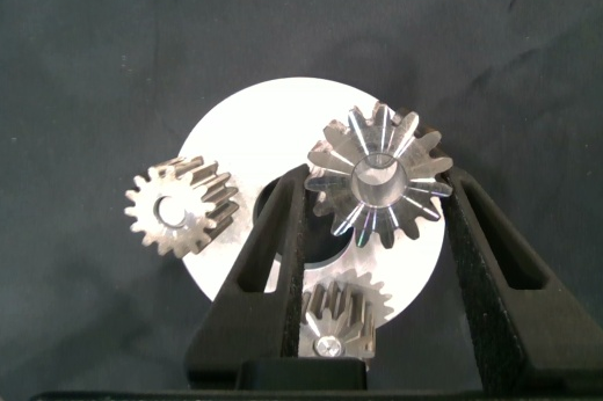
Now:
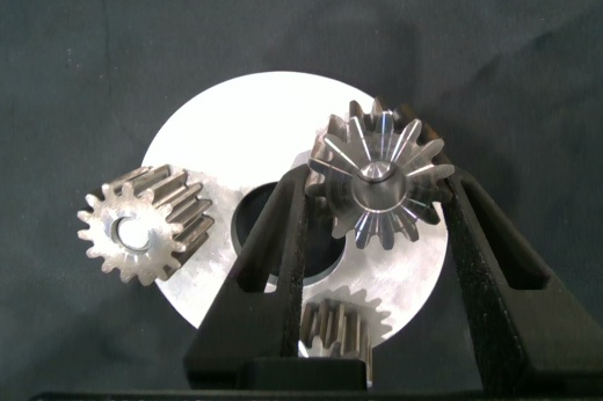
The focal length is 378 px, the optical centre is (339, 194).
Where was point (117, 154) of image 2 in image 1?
[157, 147]
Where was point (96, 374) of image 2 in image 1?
[123, 349]
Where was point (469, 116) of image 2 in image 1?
[464, 119]
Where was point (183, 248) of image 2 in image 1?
[214, 225]
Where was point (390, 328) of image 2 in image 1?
[392, 310]
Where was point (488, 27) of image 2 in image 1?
[481, 43]
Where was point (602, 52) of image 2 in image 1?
[580, 67]
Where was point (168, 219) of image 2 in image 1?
[203, 199]
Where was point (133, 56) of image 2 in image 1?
[177, 62]
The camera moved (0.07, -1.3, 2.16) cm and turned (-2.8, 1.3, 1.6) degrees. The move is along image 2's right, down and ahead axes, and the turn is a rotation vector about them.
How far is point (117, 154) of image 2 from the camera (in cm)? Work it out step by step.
Same point in image 1: (157, 147)
Lens distortion: small
Corrected for the turn = (157, 147) rotated by (2.8, -1.3, -1.6) degrees = (143, 133)
Shift in x = 143 - 117 = 26 px
Pixels from centre = 143 - 339 = -196 px
Depth = (focal length · move right - pixels from centre · move ahead) / shift = (378 · 0.07 - (-196) · 2.16) / 26 = (26.46 - (-423.36)) / 26 = 449.82 / 26 = 17.3 cm
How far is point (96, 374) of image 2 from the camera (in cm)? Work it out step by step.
Same point in image 1: (123, 349)
Lens distortion: small
Corrected for the turn = (123, 349) rotated by (2.8, -1.3, -1.6) degrees = (120, 336)
Shift in y = 336 - 374 = -38 px
Pixels from centre = 336 - 194 = 142 px
Depth = (focal length · move down - pixels from centre · move ahead) / shift = (378 · (-1.3) - 142 · 2.16) / (-38) = (-491.4 - 306.72) / (-38) = -798.12 / (-38) = 21.0 cm
